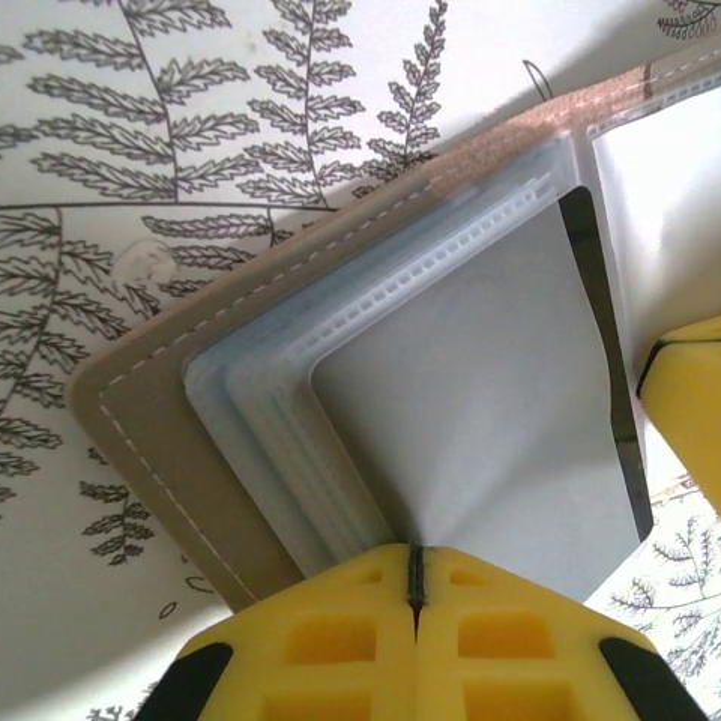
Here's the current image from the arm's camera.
Vertical misalignment, gripper frame, to the card holder at (283, 419): how much and which way? Reply in plain English.
Answer:
In the gripper's frame, the card holder at (283, 419) sits relative to its pointing line, up or down, at 1.2 inches up.
distance from camera to the card holder at (283, 419)? Reply in plain English.
Answer:
The estimated depth of the card holder at (283, 419) from the camera is 3.1 inches.
In this wrist-cam shot, is the card holder at (283, 419) on the left or the right side of the fingers? Reply in plain English.
Answer:
To grasp the card holder at (283, 419), the jaws have to slide left.
